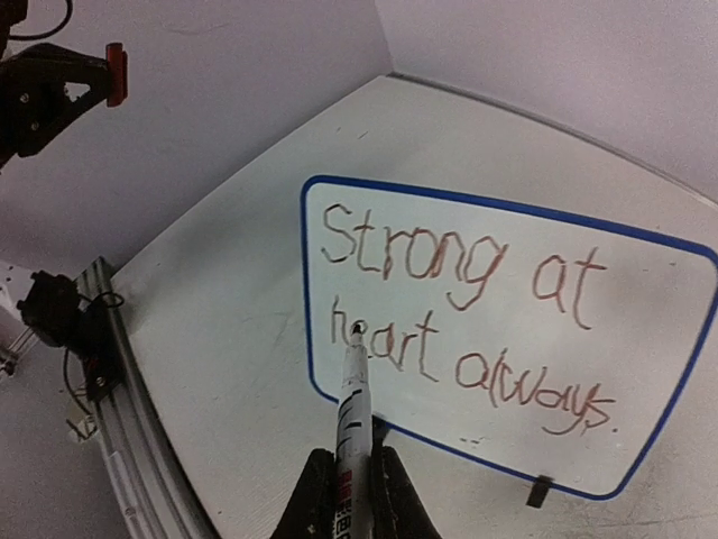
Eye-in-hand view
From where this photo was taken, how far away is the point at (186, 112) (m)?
0.609m or so.
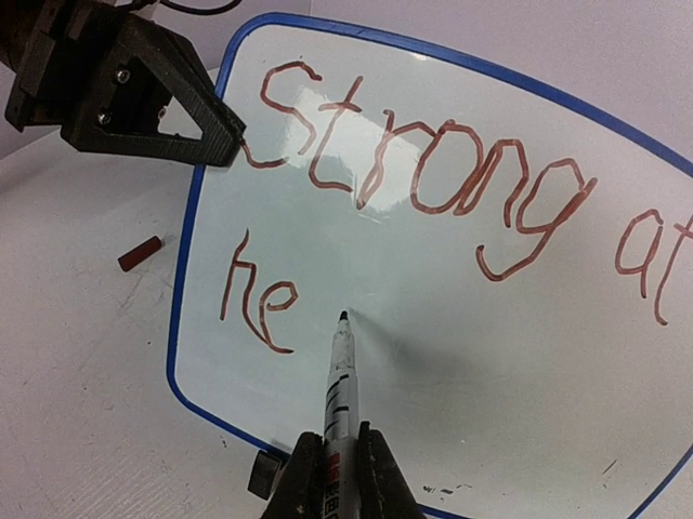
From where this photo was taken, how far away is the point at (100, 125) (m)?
0.136m or so.
